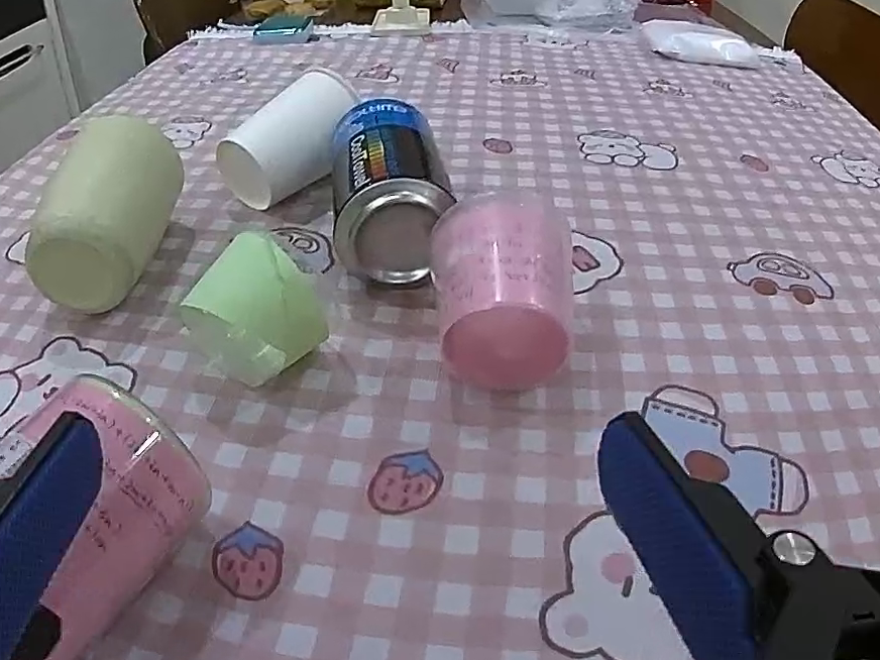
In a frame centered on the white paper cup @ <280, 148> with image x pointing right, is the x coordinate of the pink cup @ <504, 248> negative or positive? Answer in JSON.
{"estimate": "positive"}
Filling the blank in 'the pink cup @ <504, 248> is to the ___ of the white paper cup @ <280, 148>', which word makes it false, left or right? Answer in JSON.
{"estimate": "left"}
